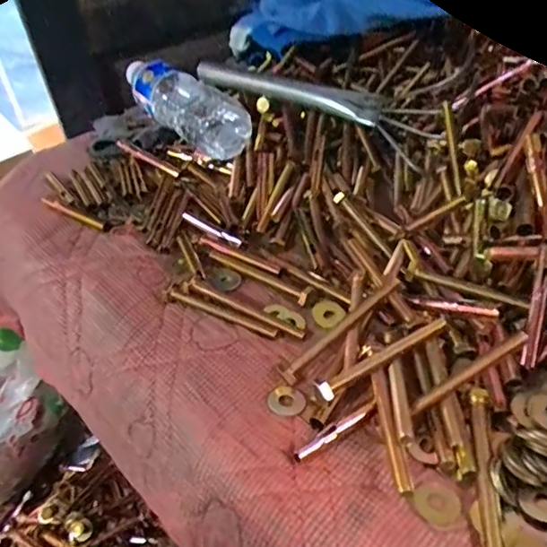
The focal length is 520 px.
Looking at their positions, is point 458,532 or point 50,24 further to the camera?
point 50,24

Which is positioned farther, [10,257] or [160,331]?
[10,257]

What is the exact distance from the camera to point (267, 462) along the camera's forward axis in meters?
0.308

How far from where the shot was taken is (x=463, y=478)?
29.5cm

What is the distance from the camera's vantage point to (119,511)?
69.5cm

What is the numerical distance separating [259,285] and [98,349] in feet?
0.458

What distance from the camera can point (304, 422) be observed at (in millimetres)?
332

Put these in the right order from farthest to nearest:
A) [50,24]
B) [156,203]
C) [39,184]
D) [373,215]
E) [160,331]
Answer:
[50,24]
[39,184]
[156,203]
[373,215]
[160,331]

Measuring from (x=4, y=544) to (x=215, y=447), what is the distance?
61.1cm

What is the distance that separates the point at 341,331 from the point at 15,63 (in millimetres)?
1559

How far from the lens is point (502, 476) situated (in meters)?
0.286

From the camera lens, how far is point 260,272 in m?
0.450

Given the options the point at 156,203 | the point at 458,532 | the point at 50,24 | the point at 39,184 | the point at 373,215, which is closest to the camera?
the point at 458,532

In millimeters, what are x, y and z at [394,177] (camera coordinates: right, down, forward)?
(123, -97, 533)

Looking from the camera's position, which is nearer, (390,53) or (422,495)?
(422,495)

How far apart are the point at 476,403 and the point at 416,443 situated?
0.153 feet

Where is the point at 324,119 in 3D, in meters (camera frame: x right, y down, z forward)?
(0.055, -0.168, 0.570)

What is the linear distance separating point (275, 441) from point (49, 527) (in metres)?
0.541

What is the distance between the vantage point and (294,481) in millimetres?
299

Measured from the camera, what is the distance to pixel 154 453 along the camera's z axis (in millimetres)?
357

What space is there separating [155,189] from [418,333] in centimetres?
31.3

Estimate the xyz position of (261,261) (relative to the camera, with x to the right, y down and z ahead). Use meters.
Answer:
(-0.011, -0.011, 0.461)

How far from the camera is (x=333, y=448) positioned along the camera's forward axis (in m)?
0.313
